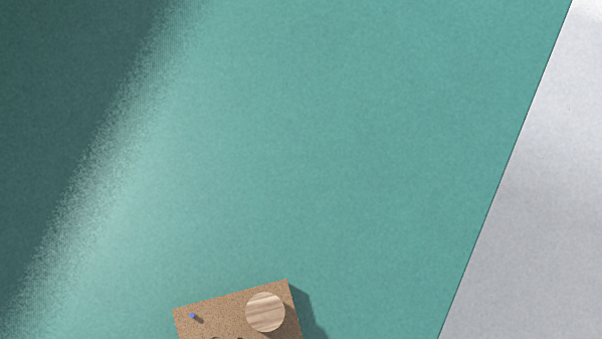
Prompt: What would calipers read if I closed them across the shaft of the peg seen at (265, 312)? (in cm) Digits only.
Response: 3.6

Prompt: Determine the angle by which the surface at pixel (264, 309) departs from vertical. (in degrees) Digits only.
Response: 90

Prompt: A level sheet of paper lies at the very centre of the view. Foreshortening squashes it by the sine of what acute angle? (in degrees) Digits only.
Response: 76

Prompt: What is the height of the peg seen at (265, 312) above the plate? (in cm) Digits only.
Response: 3.5

